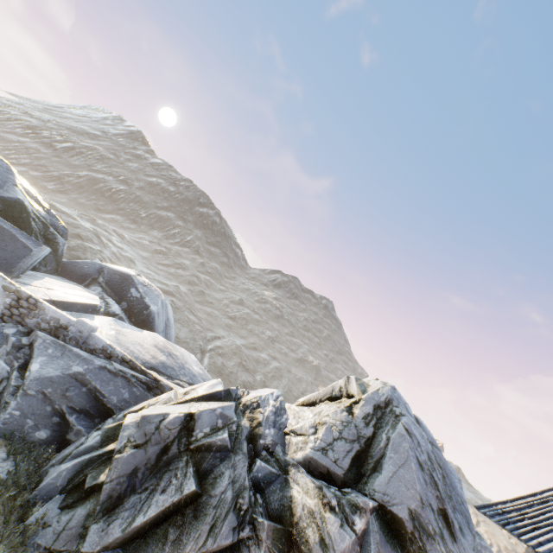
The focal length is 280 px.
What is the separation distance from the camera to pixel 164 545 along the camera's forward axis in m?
5.77

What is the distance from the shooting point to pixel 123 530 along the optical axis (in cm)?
572

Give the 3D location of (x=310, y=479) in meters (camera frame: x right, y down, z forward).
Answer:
(0.82, 4.86, 6.61)

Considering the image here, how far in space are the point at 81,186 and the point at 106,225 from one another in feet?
83.2

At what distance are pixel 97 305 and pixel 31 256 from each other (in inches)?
146

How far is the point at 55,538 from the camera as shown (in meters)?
5.85

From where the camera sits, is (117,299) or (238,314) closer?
(117,299)

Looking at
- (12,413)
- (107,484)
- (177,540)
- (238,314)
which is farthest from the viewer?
(238,314)

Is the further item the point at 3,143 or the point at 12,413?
the point at 3,143

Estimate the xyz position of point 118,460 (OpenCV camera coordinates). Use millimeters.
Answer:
(-3825, 4475, 6707)

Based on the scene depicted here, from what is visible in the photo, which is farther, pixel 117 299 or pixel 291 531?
pixel 117 299

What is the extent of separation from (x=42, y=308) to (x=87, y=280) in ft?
32.9

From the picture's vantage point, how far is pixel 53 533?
19.5 ft

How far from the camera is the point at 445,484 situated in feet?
24.5

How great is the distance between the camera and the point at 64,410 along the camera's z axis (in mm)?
8773

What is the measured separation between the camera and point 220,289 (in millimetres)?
72125

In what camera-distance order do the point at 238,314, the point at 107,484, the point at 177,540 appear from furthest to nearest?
the point at 238,314 → the point at 107,484 → the point at 177,540

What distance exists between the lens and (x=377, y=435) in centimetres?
732

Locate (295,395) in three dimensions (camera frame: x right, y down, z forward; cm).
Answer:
(321, 1960, 4562)

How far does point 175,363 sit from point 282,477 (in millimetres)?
11284

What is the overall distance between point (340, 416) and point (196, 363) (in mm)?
13564

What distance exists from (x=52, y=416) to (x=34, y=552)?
377 cm

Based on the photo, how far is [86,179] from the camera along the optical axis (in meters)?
71.6
